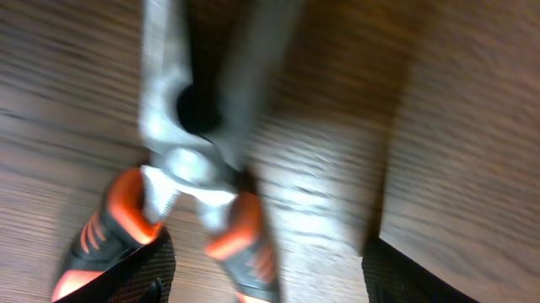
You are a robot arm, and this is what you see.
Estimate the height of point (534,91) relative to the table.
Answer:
0 mm
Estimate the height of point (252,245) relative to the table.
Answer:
15 mm
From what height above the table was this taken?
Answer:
64 mm
